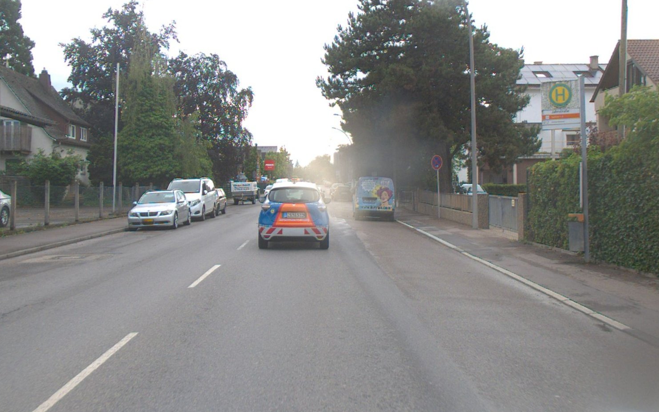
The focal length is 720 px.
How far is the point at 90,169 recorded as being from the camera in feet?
164

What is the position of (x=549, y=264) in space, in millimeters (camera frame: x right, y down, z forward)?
(4154, 1053, 13689)

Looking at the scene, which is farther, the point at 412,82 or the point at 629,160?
the point at 412,82

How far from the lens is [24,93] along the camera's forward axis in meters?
50.8

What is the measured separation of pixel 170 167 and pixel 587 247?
31936mm

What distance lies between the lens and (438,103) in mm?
41128

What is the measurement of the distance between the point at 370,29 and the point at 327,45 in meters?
3.52

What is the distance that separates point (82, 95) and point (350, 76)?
3073cm

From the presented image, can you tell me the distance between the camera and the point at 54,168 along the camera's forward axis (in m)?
47.2

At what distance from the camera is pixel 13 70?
198 ft

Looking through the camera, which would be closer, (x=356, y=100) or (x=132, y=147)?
(x=356, y=100)

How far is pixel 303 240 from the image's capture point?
53.7ft

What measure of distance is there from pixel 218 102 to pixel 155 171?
25.1 m

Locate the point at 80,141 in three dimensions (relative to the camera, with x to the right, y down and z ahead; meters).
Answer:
(-19.29, -4.73, 54.96)

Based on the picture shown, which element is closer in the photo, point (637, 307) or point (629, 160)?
point (637, 307)

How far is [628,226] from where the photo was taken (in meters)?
12.7

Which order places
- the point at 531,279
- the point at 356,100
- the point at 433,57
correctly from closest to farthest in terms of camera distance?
the point at 531,279 < the point at 433,57 < the point at 356,100

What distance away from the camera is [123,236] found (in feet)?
73.8

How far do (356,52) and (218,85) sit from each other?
31549 millimetres

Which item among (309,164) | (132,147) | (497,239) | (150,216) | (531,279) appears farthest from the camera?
(132,147)

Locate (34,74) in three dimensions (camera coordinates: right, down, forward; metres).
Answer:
(-26.03, -11.07, 62.33)

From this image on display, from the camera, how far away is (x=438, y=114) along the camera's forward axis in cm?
3677

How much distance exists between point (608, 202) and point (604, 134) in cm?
286
